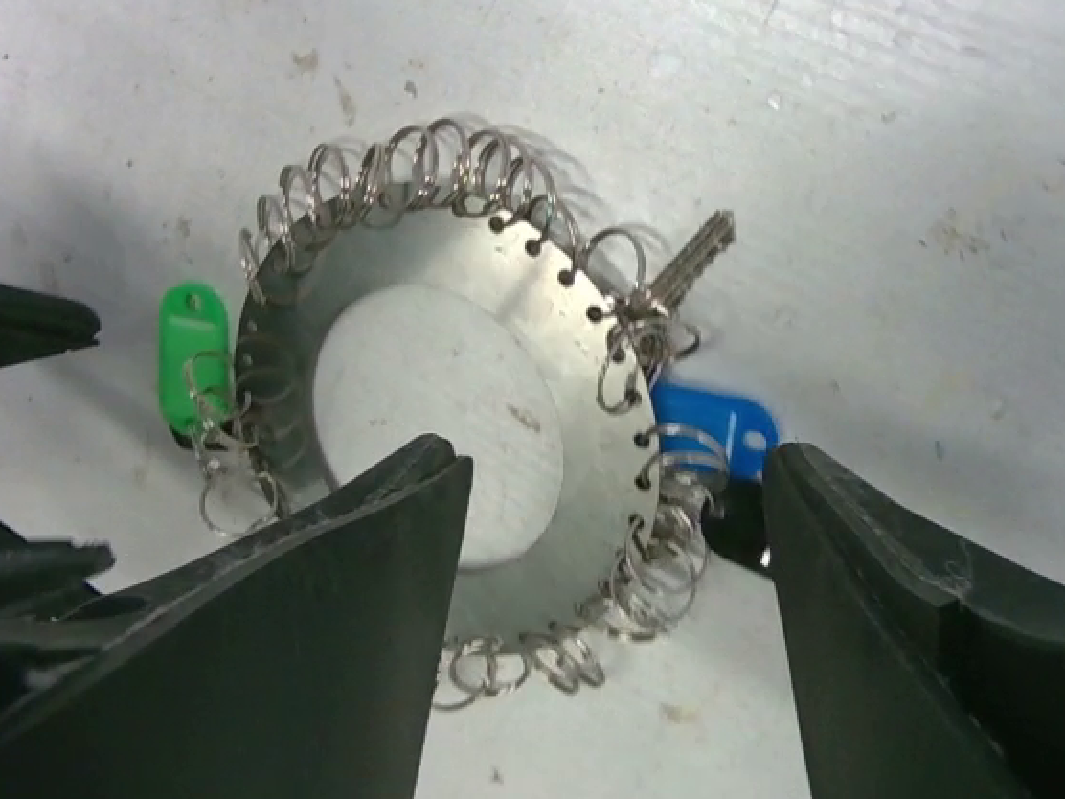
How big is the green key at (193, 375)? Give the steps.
Physical span ≈ 4.9 cm
Opposite edges: (189, 282), (197, 433)
Span in the image = √((197 - 189)² + (433 - 282)²) = 151 px
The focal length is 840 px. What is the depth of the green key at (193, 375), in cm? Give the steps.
Depth = focal length · physical span / span in the image = 840 · 4.9 / 151 = 27.3 cm
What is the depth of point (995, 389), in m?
0.19
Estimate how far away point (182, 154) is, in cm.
24.4
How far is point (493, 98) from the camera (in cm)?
21.0
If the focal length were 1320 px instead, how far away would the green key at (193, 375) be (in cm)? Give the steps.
Depth = focal length · physical span / span in the image = 1320 · 4.9 / 151 = 42.8 cm
